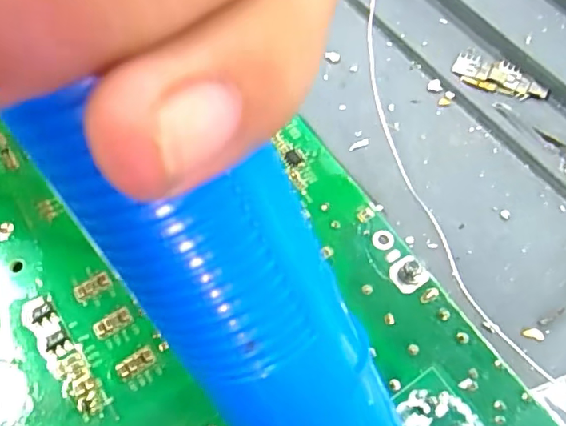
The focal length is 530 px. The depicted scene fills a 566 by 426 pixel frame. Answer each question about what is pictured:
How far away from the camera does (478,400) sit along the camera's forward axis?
0.141 meters

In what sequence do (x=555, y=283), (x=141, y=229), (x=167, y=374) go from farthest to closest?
(x=555, y=283)
(x=167, y=374)
(x=141, y=229)

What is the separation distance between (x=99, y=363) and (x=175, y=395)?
0.022 meters

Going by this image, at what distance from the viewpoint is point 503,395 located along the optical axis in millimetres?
141

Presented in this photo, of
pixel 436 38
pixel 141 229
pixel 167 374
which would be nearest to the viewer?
pixel 141 229

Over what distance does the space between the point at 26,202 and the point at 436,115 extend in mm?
160

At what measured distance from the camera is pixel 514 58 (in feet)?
0.777

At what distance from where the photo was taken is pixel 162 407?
135mm

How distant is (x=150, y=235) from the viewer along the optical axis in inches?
2.49

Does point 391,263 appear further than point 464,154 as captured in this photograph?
No

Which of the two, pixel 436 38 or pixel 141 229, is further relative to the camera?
pixel 436 38

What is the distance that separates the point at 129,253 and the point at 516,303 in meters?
0.156

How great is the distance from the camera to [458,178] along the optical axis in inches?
8.22

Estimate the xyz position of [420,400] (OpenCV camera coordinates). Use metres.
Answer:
(0.036, 0.049, 0.140)

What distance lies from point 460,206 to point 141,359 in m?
0.128

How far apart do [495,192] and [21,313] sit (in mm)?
168

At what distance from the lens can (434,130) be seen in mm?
221

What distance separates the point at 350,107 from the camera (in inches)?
8.92

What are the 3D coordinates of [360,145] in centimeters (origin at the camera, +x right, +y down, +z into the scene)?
(3.1, -2.7, 21.6)

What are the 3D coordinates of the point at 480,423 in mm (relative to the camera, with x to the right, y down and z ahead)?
(51, 54, 138)

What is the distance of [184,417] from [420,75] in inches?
6.79

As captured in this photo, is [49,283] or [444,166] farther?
[444,166]

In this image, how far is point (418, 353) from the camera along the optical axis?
14.5 cm
